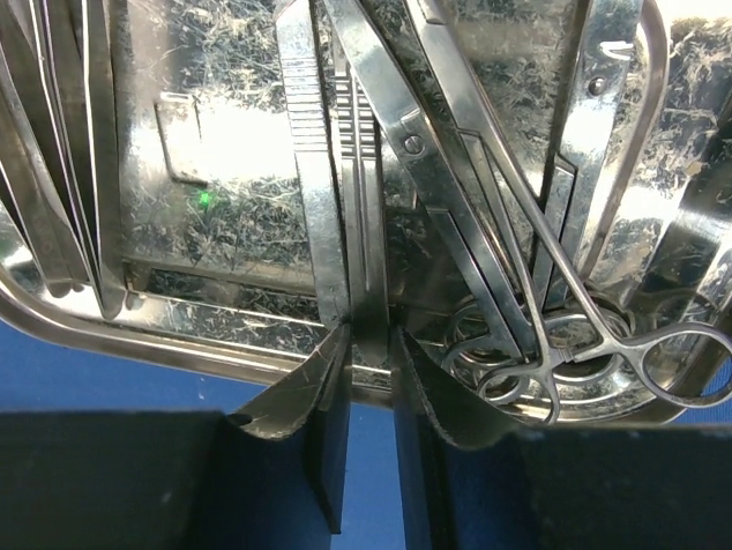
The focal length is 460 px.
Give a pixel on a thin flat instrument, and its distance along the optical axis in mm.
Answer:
[363, 217], 124 mm

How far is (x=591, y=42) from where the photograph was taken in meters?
0.09

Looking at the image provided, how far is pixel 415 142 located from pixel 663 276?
7.3 cm

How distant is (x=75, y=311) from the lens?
0.17 m

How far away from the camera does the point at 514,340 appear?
131mm

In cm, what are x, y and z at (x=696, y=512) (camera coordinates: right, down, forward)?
(2.2, 1.6, 2.9)

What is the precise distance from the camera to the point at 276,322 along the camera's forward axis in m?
0.15

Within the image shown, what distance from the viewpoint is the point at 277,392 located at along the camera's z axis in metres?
0.09

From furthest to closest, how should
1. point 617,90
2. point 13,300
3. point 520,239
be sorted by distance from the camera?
1. point 13,300
2. point 520,239
3. point 617,90

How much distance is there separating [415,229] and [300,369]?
0.159ft

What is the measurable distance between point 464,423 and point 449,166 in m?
0.06

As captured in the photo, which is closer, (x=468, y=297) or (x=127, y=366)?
(x=468, y=297)

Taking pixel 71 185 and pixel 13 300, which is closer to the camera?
pixel 71 185

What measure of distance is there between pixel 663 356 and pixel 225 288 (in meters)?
0.14

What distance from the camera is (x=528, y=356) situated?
0.441 feet

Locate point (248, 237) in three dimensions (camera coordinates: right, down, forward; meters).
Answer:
(-0.035, -0.011, 0.137)

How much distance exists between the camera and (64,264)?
0.16 meters

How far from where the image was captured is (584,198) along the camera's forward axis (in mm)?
108
